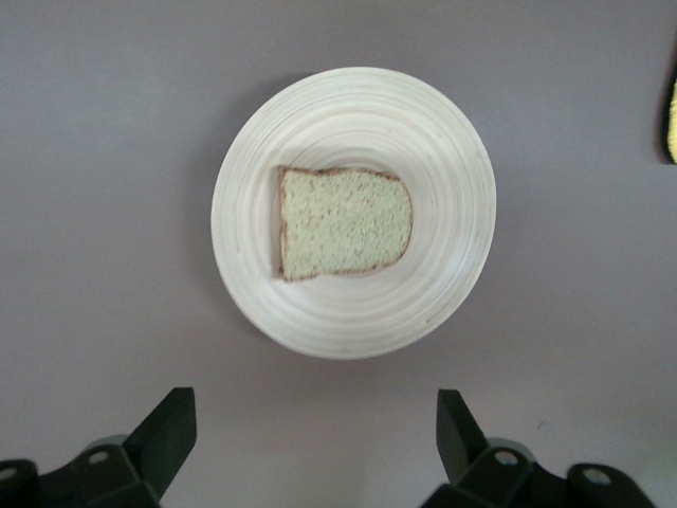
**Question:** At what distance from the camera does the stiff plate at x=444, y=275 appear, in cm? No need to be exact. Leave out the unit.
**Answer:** 47

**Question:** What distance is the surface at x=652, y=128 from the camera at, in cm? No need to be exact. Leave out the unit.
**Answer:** 53

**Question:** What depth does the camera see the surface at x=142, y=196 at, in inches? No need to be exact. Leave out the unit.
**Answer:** 16

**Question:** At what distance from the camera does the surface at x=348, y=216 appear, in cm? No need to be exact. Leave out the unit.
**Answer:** 43

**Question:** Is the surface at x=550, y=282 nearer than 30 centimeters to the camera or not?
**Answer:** no

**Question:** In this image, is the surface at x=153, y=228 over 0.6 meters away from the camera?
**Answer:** no

